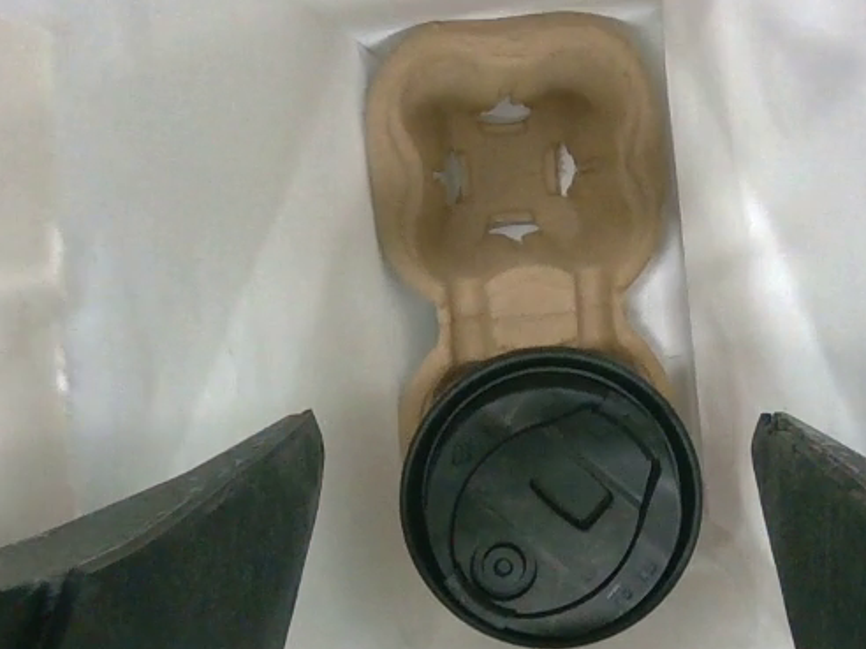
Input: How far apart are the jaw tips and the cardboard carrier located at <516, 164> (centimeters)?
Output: 9.6 centimeters
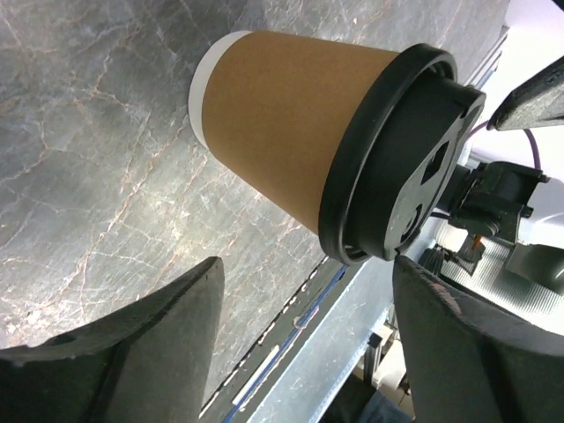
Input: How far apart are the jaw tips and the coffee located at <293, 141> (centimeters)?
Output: 4.7 centimeters
